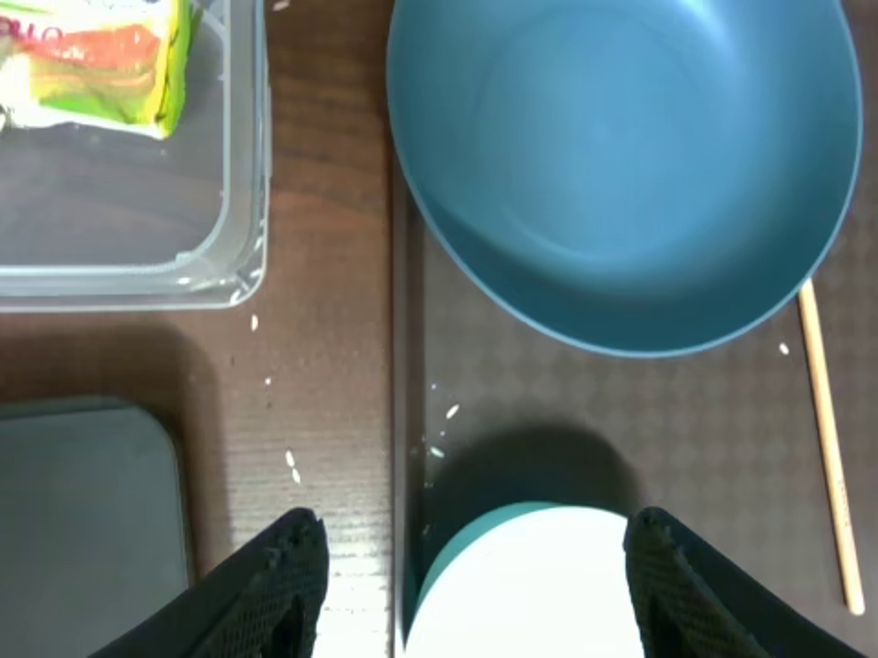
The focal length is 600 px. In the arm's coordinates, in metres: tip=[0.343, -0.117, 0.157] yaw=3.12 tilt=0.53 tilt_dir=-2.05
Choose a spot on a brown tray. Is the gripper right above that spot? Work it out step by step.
Brown tray: at (538, 421)
Going straight down, the gripper lands at: (371, 412)
Gap right in the picture ≈ 0.075 m
Gap up in the picture ≈ -0.004 m
Picture right, in the arm's axes = (cos(yaw), sin(yaw)) = (cos(3.12), sin(3.12)) = (-1.000, 0.022)
Picture up, in the arm's axes = (-sin(yaw), cos(yaw)) = (-0.022, -1.000)
Move = gap right × picture right + gap up × picture up = 0.075 × (-1.000, 0.022) + (-0.004) × (-0.022, -1.000) = (-0.075, 0.006) m
Target = tip + move = (0.343, -0.117) + (-0.075, 0.006) = (0.268, -0.111) m
Distance to move = √((-0.075)² + 0.006²) = 0.075 m
Lined up (within 0.02 m)? 0.075 ≥ 0.02, so no
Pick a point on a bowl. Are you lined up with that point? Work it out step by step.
Bowl: at (628, 134)
Going straight down, the gripper lands at: (371, 412)
Gap right in the picture ≈ 0.117 m
Gap up in the picture ≈ 0.130 m
Picture right, in the arm's axes = (cos(yaw), sin(yaw)) = (cos(3.12), sin(3.12)) = (-1.000, 0.022)
Picture up, in the arm's axes = (-sin(yaw), cos(yaw)) = (-0.022, -1.000)
Move = gap right × picture right + gap up × picture up = 0.117 × (-1.000, 0.022) + 0.130 × (-0.022, -1.000) = (-0.120, -0.127) m
Target = tip + move = (0.343, -0.117) + (-0.120, -0.127) = (0.223, -0.244) m
Distance to move = √((-0.120)² + (-0.127)²) = 0.175 m
Lined up (within 0.02 m)? 0.175 ≥ 0.02, so no
